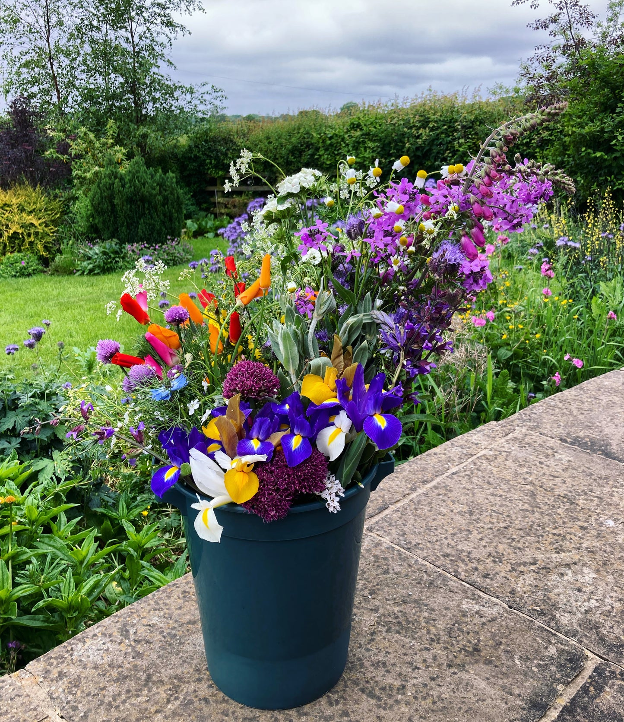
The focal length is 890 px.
Please report the distance between the lens and the teal plastic bucket. (in inches) Round it. Tell me briefly. In this image, the depth of the teal plastic bucket is roughly 44 inches.
For a two-finger grasp, how wide is the teal plastic bucket (inches)? Round it. Tell me briefly. The teal plastic bucket has a width of 11 inches.
